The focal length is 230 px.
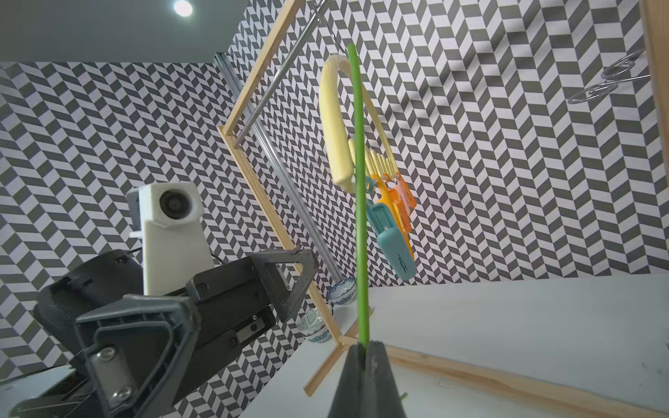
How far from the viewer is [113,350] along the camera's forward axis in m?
0.12

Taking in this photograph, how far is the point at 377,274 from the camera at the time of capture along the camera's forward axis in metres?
0.81

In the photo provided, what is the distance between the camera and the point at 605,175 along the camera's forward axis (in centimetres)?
38.6

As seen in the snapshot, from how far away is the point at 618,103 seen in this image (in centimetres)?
34.7

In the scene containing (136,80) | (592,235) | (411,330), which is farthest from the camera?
(136,80)

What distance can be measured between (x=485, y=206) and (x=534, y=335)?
245 millimetres

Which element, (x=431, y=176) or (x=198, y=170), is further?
(x=198, y=170)

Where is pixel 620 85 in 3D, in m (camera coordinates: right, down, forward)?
(0.393, -0.185, 0.340)

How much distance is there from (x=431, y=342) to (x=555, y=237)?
31.9cm

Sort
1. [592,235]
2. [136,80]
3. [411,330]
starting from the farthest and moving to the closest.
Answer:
[136,80] → [411,330] → [592,235]

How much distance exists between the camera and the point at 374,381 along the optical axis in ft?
0.23

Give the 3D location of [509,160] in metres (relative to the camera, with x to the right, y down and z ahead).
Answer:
(0.310, -0.108, 0.459)

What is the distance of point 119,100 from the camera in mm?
619

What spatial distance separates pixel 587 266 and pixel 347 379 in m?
0.59

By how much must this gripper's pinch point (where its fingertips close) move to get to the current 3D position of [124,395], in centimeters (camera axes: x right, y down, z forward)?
(-11.4, 3.1, 2.1)

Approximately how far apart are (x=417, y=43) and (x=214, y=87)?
0.68 metres

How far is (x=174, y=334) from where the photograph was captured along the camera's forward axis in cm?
11.9

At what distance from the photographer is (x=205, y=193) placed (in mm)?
712

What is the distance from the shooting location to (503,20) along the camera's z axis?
0.38 m

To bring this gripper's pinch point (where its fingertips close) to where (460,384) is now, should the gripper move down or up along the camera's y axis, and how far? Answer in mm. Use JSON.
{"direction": "down", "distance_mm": 212}

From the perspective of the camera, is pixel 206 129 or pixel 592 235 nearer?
pixel 592 235

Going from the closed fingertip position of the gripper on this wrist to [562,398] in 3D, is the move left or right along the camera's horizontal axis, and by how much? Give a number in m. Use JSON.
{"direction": "right", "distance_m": 0.263}

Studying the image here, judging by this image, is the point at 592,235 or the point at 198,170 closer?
the point at 592,235

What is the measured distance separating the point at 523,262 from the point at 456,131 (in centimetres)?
30.7

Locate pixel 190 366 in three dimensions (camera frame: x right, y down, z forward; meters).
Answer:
(-0.103, 0.088, 0.149)

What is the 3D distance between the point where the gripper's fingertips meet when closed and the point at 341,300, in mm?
751

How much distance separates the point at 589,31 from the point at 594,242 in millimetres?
326
